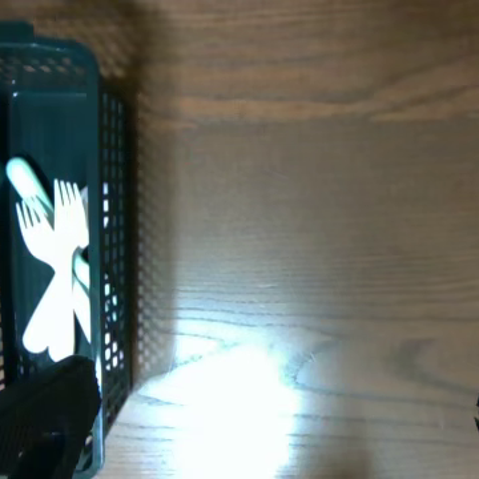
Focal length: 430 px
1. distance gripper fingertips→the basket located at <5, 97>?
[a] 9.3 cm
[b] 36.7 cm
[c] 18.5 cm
[b]
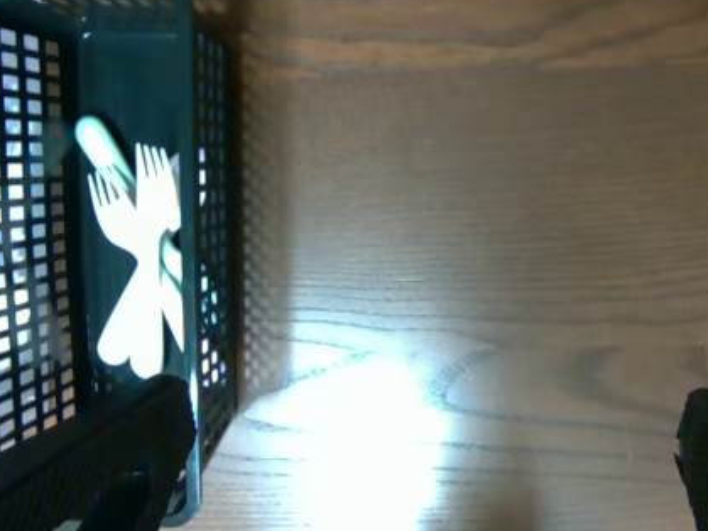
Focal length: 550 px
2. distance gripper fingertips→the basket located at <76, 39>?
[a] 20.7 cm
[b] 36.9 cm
[b]
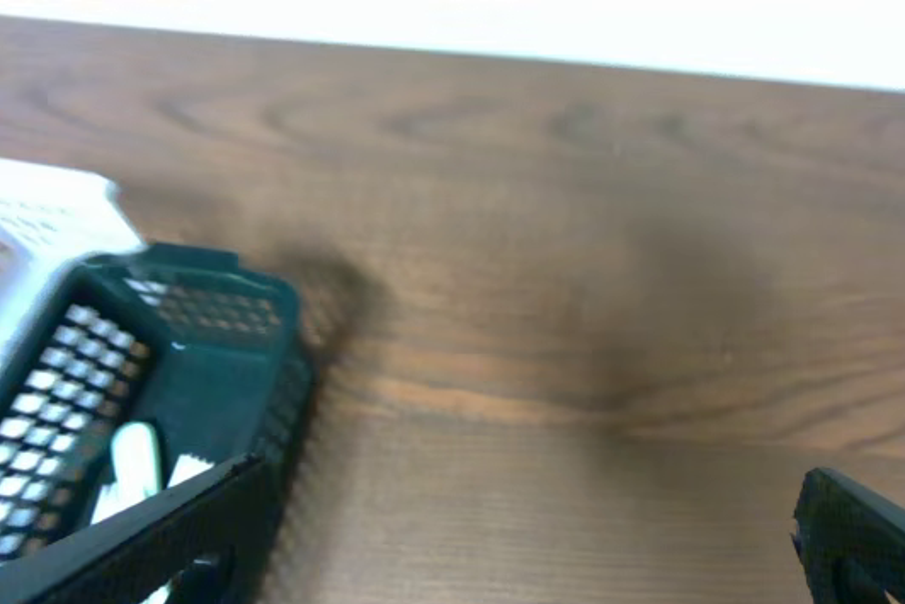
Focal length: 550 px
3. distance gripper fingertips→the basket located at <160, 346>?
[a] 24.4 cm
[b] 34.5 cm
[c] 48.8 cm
[b]
